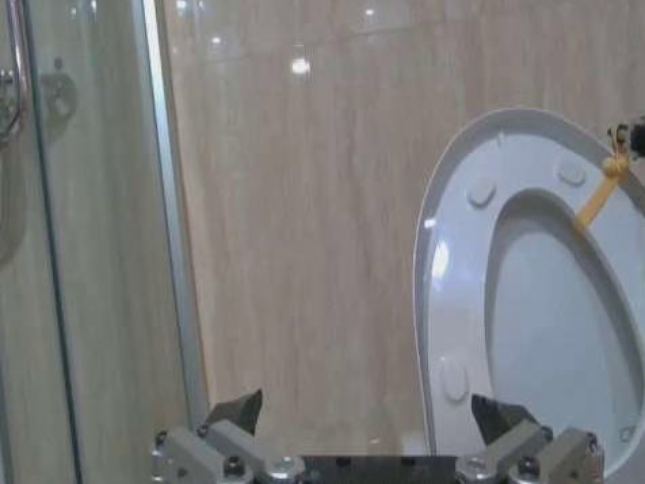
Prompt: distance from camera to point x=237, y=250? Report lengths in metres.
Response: 0.923 metres

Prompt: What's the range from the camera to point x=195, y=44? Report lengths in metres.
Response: 0.954 metres

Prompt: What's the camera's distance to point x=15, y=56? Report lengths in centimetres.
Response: 52.6 centimetres

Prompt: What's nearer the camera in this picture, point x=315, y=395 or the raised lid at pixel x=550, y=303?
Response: the raised lid at pixel x=550, y=303

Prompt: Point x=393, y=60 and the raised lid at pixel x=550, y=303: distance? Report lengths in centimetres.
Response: 50.2 centimetres

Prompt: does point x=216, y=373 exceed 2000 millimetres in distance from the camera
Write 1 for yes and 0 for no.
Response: 0

